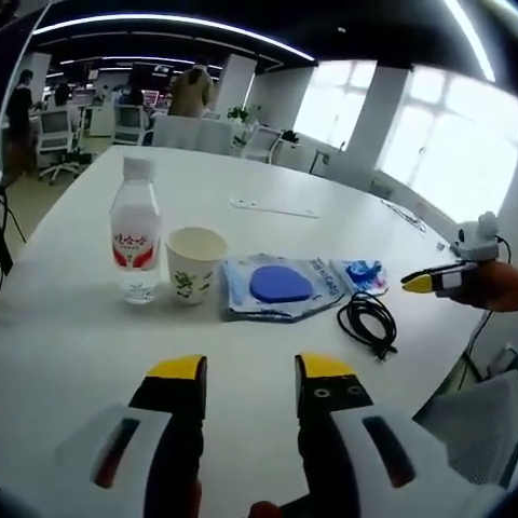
With depth measured from the camera, does `depth(the bottle near column 135, row 218) > depth(the cup)` hold?
No.
In a right-to-left scan of the image, is the bottle near column 135, row 218 met after or before the midpoint?
After.
